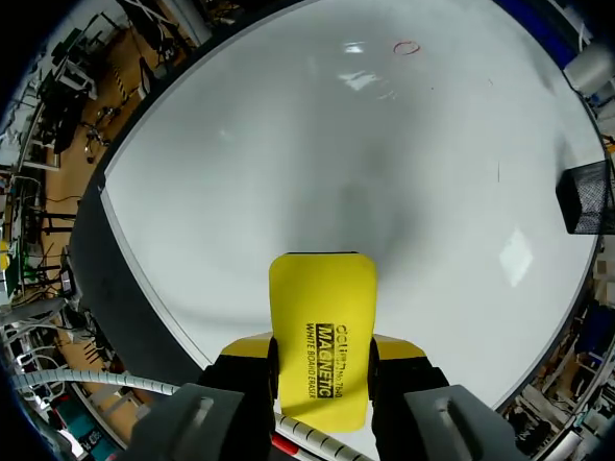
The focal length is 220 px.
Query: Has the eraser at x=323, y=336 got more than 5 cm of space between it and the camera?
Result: yep
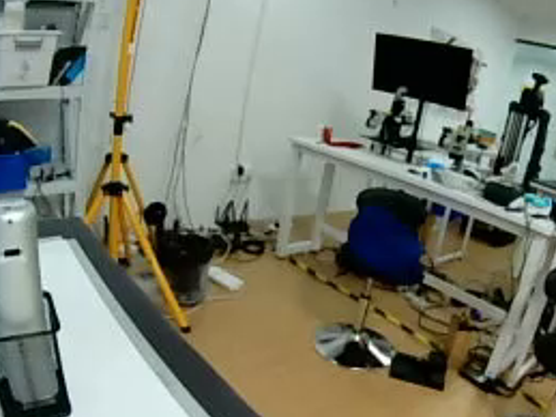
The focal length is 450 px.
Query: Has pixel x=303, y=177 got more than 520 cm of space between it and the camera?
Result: nope
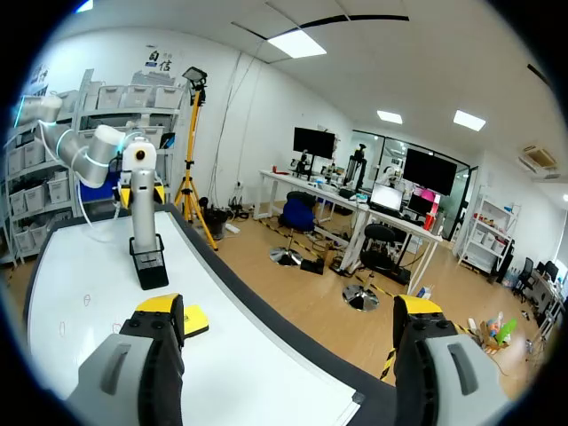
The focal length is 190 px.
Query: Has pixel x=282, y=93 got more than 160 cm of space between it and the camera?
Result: yep
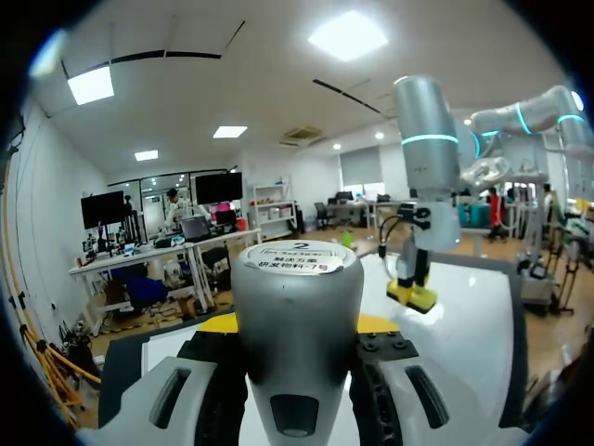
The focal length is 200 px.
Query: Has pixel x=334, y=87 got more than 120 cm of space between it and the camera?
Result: yep
